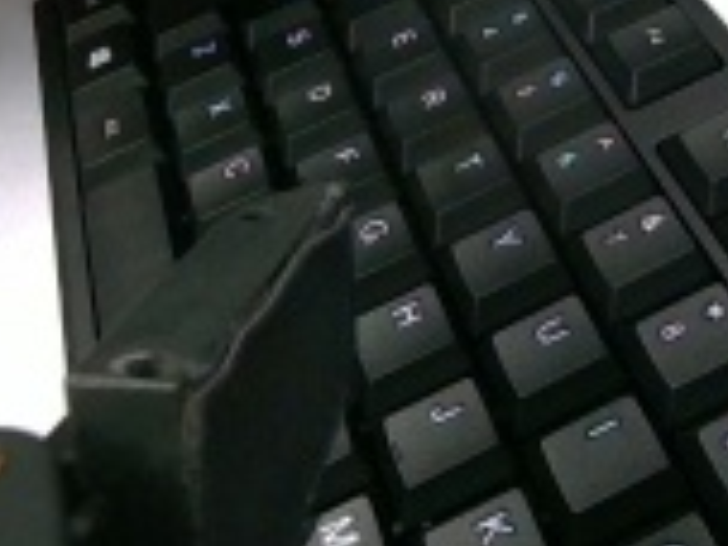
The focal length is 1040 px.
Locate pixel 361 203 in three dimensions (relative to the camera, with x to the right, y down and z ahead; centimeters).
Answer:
(0.0, -1.2, 18.0)

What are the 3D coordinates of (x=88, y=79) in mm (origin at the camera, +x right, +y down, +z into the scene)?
(-56, -41, 229)

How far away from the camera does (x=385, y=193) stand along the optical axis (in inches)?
7.06

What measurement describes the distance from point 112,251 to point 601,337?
9.1 cm

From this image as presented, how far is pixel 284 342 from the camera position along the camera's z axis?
7.9cm

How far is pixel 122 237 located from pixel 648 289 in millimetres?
97

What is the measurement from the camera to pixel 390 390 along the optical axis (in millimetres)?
157

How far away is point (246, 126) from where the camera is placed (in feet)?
0.663

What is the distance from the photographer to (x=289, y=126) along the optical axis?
197mm

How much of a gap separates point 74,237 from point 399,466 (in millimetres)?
88

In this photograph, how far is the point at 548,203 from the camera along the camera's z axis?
16.7cm

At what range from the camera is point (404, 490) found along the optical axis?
147mm

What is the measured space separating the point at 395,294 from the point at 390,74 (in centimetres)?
5.1

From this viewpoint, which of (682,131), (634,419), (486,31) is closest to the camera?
(634,419)

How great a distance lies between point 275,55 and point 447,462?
0.100 meters

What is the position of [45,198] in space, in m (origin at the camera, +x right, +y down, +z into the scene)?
(-0.066, -0.016, 0.238)

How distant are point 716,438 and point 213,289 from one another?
8.0cm

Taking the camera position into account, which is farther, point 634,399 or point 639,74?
point 639,74

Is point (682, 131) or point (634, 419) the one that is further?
point (682, 131)

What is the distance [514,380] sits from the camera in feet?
0.488

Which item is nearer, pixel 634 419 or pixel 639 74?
pixel 634 419

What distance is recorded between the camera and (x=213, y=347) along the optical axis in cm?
7.1

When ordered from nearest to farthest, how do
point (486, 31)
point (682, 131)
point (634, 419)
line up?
1. point (634, 419)
2. point (682, 131)
3. point (486, 31)
